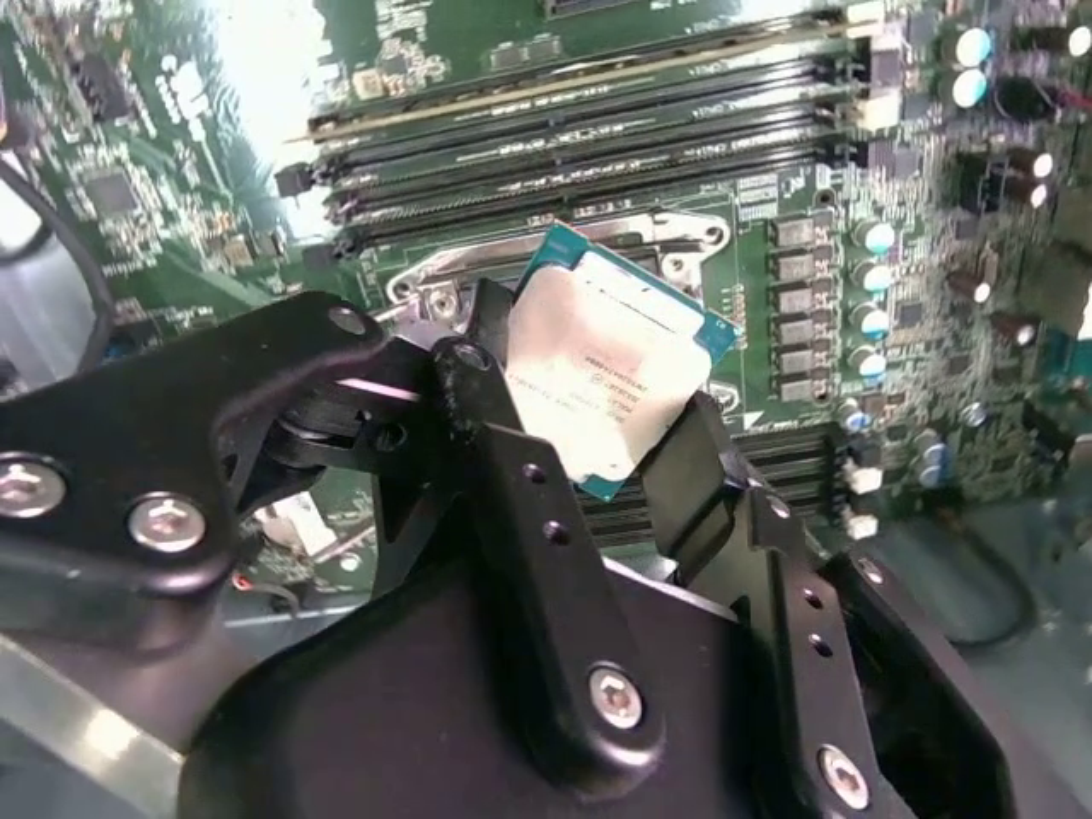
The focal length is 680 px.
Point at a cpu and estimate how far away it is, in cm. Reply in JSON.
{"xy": [616, 376], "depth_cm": 14.6}
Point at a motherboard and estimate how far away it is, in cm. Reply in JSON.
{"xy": [154, 203], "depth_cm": 19.5}
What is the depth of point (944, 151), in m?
0.186
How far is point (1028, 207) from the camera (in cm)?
19.3
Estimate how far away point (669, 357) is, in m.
0.146
